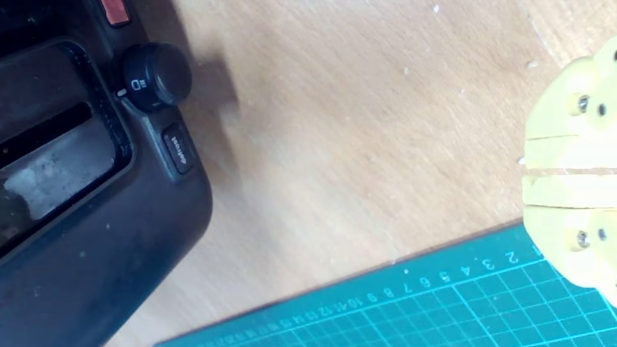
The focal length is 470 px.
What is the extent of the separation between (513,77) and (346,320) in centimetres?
20.5

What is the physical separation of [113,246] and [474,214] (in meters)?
0.187

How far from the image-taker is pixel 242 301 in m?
0.389

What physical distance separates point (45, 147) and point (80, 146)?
1.7 centimetres

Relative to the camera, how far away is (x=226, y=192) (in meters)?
0.333

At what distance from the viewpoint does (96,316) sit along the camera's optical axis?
199 millimetres

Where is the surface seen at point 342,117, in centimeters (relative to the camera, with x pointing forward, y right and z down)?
(26.8, 1.9, -3.1)

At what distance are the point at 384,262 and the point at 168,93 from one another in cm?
17.1

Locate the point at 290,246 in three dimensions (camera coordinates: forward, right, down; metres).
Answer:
(0.335, -0.012, 0.052)

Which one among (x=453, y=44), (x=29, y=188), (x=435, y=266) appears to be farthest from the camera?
(x=435, y=266)

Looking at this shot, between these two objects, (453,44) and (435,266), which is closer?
(453,44)

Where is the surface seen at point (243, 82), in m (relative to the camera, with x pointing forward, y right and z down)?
(0.281, -0.039, -0.054)

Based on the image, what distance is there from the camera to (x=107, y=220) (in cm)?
20.7

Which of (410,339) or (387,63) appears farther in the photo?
(410,339)

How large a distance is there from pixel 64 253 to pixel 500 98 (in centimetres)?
20.5

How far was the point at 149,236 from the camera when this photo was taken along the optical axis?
23.3 centimetres

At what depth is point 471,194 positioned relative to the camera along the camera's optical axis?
0.261 metres

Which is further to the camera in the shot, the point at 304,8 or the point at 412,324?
the point at 412,324

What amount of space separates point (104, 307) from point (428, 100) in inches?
7.19

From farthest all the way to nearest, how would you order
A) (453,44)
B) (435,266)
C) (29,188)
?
(435,266) → (453,44) → (29,188)

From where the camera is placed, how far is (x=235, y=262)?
14.45 inches

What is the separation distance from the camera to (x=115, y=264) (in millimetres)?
211

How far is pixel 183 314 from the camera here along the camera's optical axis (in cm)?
43.1
